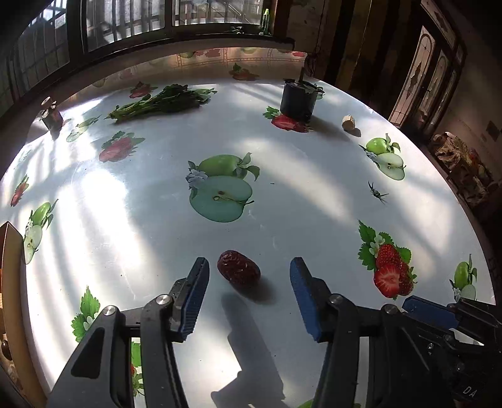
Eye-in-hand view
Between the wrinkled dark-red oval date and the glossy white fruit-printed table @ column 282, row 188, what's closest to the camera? The wrinkled dark-red oval date.
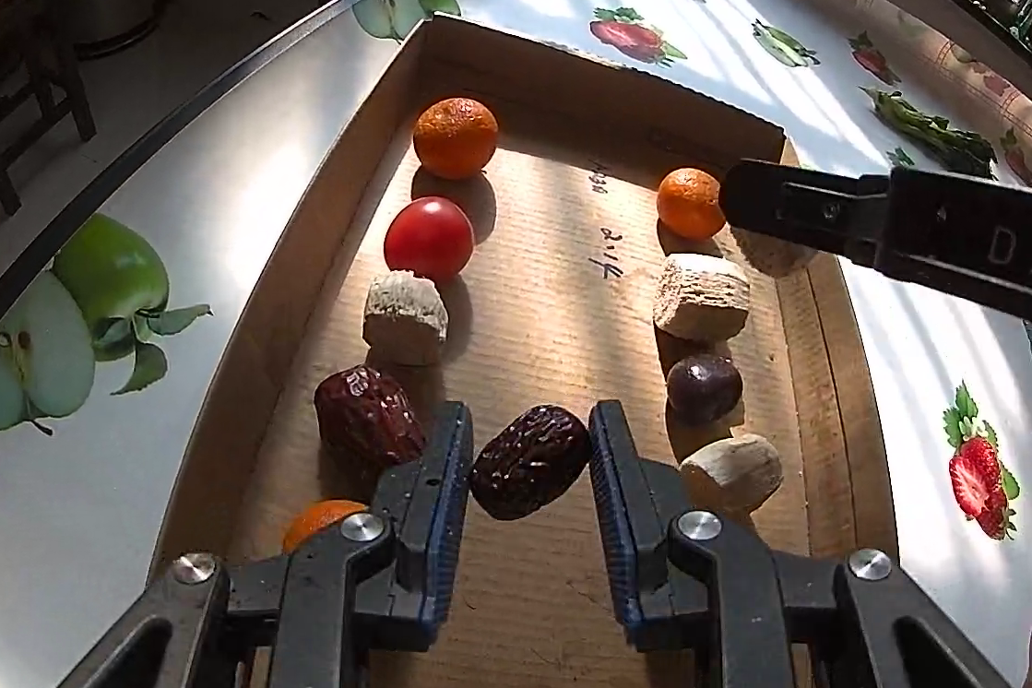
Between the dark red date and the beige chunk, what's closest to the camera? The dark red date.
